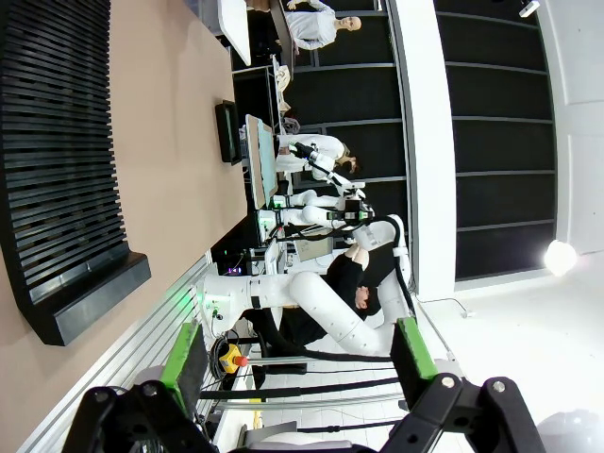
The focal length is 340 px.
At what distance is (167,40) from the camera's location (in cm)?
55.1

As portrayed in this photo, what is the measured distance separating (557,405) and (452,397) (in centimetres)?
385.7

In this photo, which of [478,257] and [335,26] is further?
[478,257]

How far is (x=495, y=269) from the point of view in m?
5.302

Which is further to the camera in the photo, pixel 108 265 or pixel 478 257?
pixel 478 257

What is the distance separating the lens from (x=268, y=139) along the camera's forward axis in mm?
2780

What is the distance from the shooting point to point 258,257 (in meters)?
2.211

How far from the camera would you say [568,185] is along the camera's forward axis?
450.5cm

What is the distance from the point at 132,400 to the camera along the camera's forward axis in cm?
9.3

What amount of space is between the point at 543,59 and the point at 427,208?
11.454 ft

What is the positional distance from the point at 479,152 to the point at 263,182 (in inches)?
158.14

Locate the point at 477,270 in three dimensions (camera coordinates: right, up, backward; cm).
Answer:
(300.8, -66.4, -531.7)

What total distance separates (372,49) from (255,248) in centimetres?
396.2

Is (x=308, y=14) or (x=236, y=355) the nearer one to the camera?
(x=236, y=355)

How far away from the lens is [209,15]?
1.112m

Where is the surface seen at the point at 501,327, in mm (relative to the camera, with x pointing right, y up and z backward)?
(2746, -1322, -4014)

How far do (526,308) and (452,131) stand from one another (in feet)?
9.501

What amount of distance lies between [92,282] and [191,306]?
0.714 metres

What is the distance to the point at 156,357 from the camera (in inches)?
27.88

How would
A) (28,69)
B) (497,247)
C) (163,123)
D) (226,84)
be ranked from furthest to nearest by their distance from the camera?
(497,247)
(226,84)
(163,123)
(28,69)

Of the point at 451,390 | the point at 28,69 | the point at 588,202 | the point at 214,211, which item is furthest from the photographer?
the point at 588,202

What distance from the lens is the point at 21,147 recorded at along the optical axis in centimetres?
20.2

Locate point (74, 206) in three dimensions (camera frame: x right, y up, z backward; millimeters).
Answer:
(-217, 24, -276)
